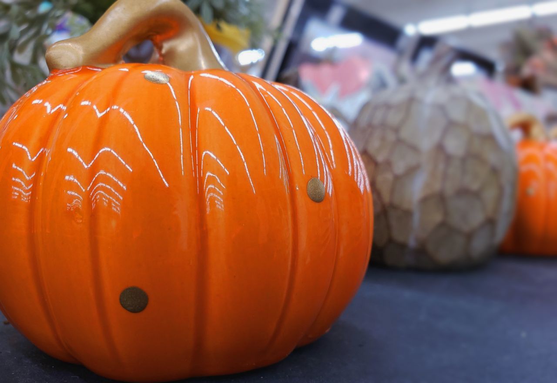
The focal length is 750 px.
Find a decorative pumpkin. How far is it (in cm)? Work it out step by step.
Location: (435, 173)
Edge pixels: (435, 55), (451, 267)
Size in pixels = √((451 − 435)² + (267 − 55)²) = 213 px
Actual size ≈ 21.4 cm
Depth = focal length × actual size ÷ size in pixels = 750 × 21.4 ÷ 213 = 75.4 cm
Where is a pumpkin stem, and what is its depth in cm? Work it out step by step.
Location: (527, 125)
Edge pixels: (509, 117), (546, 136)
Size in pixels = √((546 − 509)² + (136 − 117)²) = 42 px
Actual size ≈ 5.0 cm
Depth = focal length × actual size ÷ size in pixels = 750 × 5.0 ÷ 42 = 89.3 cm
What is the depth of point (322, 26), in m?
0.94
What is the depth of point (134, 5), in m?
0.55
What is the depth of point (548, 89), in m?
1.33
